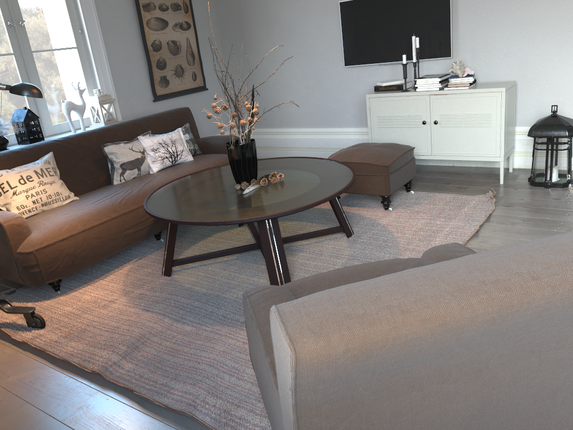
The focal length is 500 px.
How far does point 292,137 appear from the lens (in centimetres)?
557

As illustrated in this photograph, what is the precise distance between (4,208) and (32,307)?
86cm

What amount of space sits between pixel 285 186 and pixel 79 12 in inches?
108

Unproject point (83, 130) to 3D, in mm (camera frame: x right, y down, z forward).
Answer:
(-1734, -691, 4231)

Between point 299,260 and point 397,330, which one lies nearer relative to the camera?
point 397,330

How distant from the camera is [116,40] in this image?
4.60m

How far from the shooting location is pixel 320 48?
503 cm

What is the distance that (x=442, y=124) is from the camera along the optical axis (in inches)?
160

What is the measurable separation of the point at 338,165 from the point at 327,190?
0.52 metres

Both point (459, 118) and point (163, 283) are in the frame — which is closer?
point (163, 283)

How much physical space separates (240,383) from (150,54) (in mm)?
3814

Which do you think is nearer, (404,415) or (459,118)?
(404,415)

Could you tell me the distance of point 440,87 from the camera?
404cm

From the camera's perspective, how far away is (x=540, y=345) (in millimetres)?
1102

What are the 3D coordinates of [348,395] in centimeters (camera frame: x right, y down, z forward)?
(13, 37, 101)

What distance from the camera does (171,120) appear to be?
443 cm

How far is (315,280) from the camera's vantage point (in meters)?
1.83

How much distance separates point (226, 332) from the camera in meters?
2.38

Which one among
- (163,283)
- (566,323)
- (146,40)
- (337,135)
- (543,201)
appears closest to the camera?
(566,323)

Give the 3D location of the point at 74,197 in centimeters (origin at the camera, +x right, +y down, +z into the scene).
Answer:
(-148, -10, 346)

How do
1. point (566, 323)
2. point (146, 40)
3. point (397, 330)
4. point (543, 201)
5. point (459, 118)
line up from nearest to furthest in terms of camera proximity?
point (397, 330), point (566, 323), point (543, 201), point (459, 118), point (146, 40)

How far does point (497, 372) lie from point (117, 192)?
2.93 m

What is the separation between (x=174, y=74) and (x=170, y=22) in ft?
1.69
